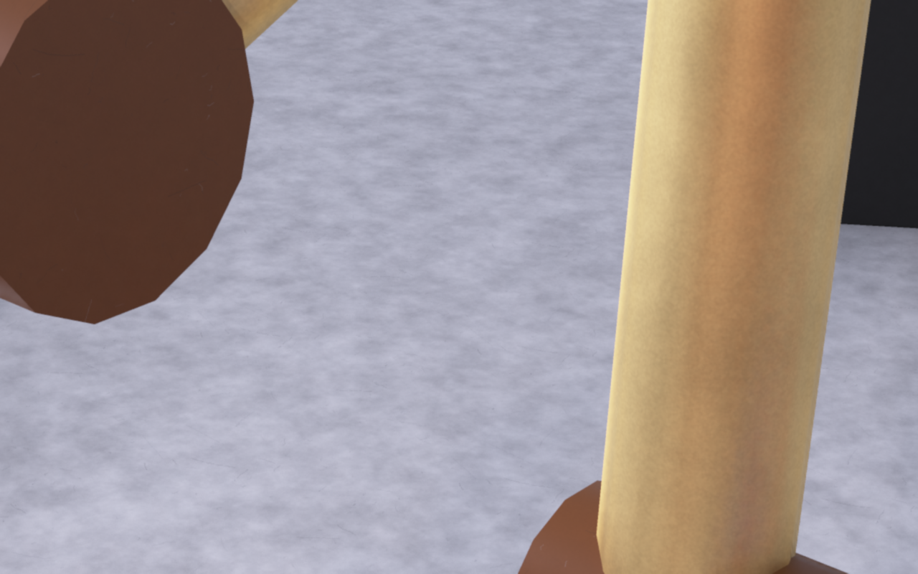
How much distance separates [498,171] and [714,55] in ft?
10.811

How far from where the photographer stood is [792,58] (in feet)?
1.374

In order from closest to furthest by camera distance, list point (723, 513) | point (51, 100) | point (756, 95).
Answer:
point (51, 100) → point (756, 95) → point (723, 513)

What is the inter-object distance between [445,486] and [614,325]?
0.565 m

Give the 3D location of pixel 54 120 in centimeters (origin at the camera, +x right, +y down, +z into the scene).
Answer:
(-6.0, -2.5, 31.6)

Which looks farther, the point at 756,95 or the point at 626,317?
the point at 626,317

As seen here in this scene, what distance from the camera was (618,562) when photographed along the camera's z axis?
472mm

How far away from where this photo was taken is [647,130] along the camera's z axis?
439mm

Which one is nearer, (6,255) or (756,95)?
(6,255)

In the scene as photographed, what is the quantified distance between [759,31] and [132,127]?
0.469 ft

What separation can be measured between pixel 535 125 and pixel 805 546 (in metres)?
1.545

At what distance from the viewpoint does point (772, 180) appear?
16.85 inches

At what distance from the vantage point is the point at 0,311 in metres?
3.096

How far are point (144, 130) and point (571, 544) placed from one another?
190 millimetres

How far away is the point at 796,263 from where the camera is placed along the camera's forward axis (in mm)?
437

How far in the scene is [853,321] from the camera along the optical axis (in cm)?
317.2

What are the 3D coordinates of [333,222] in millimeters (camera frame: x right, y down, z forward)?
(-204, -106, 3465)

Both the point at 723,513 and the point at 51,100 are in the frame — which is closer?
the point at 51,100

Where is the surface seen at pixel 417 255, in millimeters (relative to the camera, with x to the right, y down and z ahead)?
(-66, -50, 3349)

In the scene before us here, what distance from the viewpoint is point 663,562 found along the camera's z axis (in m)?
0.463

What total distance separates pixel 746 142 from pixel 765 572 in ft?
0.330

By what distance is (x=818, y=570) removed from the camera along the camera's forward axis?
0.470 meters

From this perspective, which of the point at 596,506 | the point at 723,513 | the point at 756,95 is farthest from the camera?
the point at 596,506
